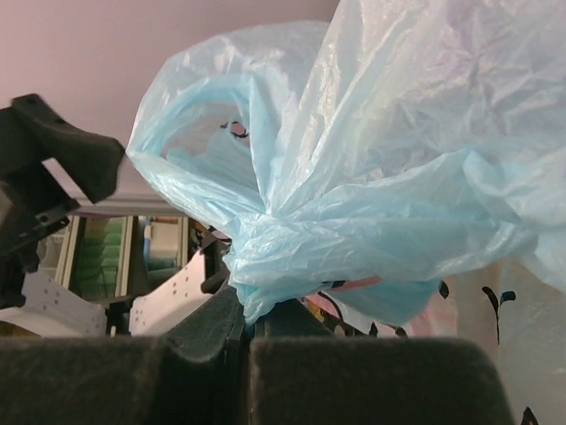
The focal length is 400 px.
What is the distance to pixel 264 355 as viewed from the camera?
0.033 m

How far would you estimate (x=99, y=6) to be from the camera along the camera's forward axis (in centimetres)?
48.2

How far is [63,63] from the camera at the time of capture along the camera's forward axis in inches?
21.09

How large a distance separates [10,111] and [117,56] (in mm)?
275

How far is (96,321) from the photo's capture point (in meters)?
0.550

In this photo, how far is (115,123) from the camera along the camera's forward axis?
0.634 m

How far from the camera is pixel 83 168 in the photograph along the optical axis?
29.2 centimetres

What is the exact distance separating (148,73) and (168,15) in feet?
0.314

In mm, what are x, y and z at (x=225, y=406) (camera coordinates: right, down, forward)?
(-8, 27, 55)

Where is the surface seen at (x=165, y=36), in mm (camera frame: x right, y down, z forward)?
(-157, -234, 523)

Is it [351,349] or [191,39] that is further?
[191,39]

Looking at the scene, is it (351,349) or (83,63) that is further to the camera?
(83,63)

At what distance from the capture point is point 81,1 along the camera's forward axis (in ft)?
1.554

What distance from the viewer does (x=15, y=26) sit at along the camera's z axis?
0.488 meters

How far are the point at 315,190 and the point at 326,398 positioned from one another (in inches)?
4.05

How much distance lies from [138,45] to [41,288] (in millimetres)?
333

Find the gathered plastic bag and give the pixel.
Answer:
(405, 148)

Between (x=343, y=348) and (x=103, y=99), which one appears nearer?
(x=343, y=348)
